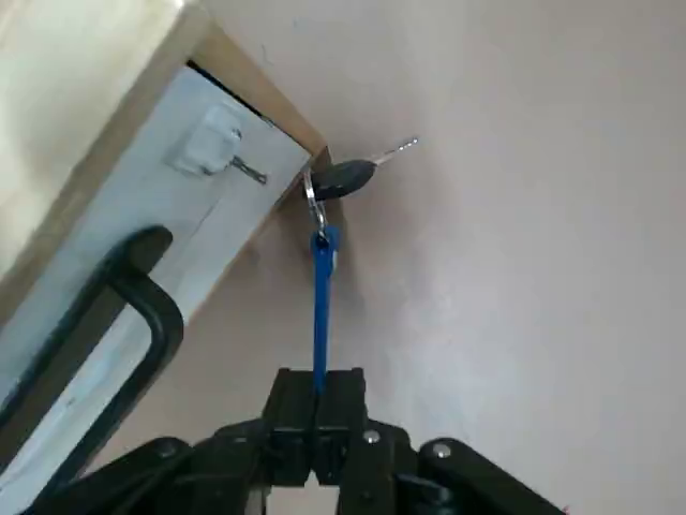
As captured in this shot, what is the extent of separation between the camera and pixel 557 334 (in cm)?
29.4

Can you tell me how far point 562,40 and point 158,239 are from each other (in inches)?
11.02

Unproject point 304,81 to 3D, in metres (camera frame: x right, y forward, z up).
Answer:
(-0.029, 0.293, 0.128)

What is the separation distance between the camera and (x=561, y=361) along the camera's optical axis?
296 mm

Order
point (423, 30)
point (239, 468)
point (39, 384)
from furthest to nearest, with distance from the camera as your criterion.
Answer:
point (423, 30)
point (39, 384)
point (239, 468)

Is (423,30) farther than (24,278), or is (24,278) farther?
(423,30)

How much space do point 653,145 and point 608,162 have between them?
0.03 meters

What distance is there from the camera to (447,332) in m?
0.30

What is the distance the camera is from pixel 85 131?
97 millimetres

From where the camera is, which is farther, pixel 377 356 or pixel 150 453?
pixel 377 356

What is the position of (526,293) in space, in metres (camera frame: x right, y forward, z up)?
(0.128, 0.293, -0.022)

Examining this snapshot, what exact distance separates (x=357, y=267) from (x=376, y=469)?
21.9cm

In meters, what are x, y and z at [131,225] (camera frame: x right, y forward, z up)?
(-0.072, 0.139, 0.012)

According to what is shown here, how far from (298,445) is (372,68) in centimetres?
25.7

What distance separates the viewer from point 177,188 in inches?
5.80

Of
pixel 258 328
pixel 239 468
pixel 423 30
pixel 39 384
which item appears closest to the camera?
pixel 239 468

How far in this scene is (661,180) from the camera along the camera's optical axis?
275 millimetres

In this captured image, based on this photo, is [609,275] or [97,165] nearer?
[97,165]

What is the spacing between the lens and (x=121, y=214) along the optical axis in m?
0.13

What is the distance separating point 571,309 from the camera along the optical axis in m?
0.29

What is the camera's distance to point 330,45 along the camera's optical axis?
11.33 inches

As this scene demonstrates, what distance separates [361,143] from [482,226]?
0.340 feet

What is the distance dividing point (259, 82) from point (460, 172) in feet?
0.59
